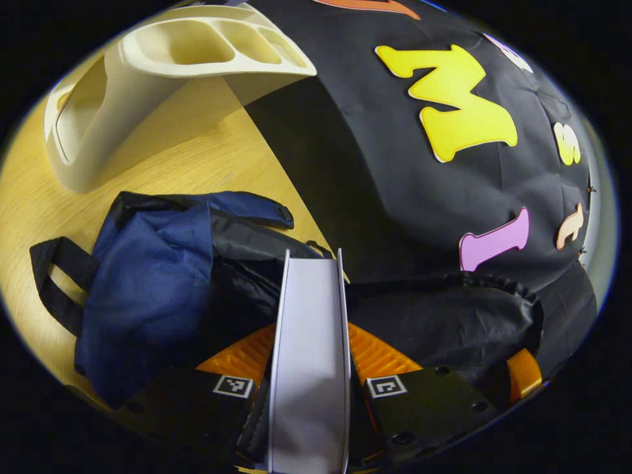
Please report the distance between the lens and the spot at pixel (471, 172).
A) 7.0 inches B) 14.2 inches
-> B
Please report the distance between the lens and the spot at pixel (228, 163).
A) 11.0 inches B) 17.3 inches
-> A
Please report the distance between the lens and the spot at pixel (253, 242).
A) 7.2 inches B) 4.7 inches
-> A
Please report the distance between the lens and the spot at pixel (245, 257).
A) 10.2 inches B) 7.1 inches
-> B
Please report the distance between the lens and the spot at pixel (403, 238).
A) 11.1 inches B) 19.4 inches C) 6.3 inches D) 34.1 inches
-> B
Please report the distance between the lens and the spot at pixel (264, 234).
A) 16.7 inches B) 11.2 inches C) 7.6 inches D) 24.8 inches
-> C
